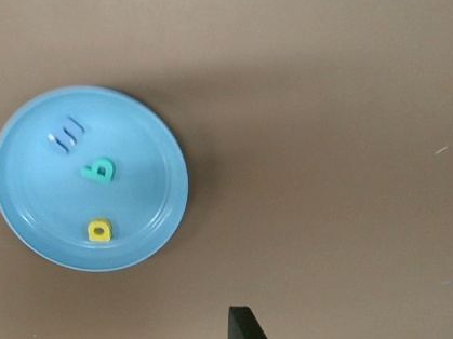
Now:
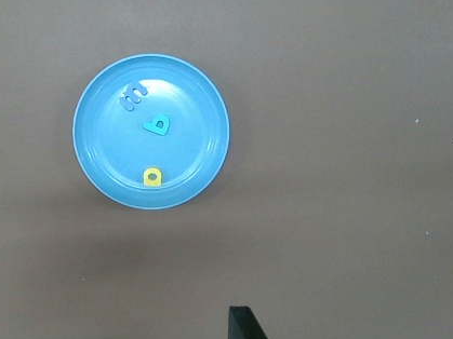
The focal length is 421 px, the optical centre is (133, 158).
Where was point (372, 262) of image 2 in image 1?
[374, 317]
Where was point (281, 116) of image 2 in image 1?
[259, 151]
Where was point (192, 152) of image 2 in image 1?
[146, 202]
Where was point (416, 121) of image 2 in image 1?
[441, 151]
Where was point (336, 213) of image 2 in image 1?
[331, 264]
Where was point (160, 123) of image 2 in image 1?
[102, 170]
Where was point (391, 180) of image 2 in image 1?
[403, 225]
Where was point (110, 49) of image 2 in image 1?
[32, 77]
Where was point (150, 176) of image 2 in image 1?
[96, 230]
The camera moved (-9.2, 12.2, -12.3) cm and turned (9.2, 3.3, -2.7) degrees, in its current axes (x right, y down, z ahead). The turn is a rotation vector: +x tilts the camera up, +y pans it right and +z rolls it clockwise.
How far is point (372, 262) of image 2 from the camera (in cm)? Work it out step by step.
In image 1: (374, 317)
Lens distortion: small
Without the rotation = (374, 317) rotated by (-9.2, -3.3, 2.7) degrees = (351, 405)
Disparity in y = 405 - 262 = 143 px
Pixels from centre = 405 - 158 = 247 px
Depth = (focal length * move down - pixels from centre * move ahead) / disparity = (421 * 12.2 - 247 * (-12.3)) / 143 = (5136.2 - (-3038.1)) / 143 = 8174.3 / 143 = 57.2 cm
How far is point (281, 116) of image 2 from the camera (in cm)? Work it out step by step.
In image 1: (259, 151)
Lens distortion: small
Without the rotation = (259, 151) rotated by (-9.2, -3.3, 2.7) degrees = (233, 224)
Disparity in y = 224 - 116 = 108 px
Pixels from centre = 224 - 158 = 66 px
Depth = (focal length * move down - pixels from centre * move ahead) / disparity = (421 * 12.2 - 66 * (-12.3)) / 108 = (5136.2 - (-811.8)) / 108 = 5948 / 108 = 55.1 cm
